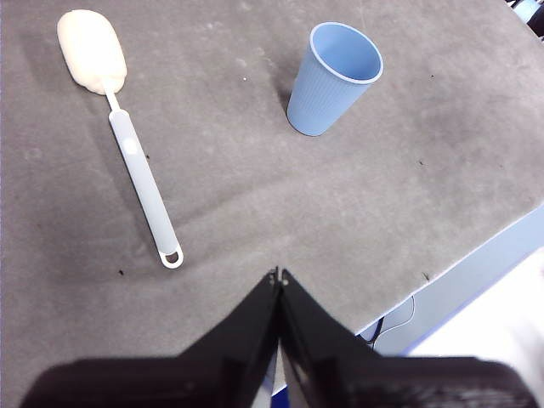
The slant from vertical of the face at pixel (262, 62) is 90°.
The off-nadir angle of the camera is 33°.
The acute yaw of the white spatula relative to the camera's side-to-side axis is 62°.
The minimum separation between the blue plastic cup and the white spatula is 162 millimeters.
